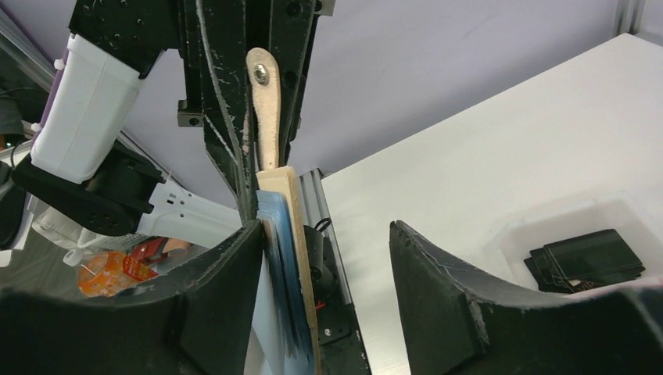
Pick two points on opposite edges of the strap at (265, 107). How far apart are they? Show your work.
Physical span ≈ 1.3 cm
Endpoints: (254, 109), (279, 106)
Span in pixels = √((279 - 254)² + (109 - 106)²) = 25 px
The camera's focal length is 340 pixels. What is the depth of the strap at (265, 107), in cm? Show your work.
Depth = focal length × physical span / span in pixels = 340 × 1.3 / 25 = 17.7 cm
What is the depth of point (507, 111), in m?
0.680
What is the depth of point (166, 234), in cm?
42.0
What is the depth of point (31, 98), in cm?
56.0
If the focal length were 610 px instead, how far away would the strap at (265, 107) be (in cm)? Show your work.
Depth = focal length × physical span / span in pixels = 610 × 1.3 / 25 = 31.7 cm
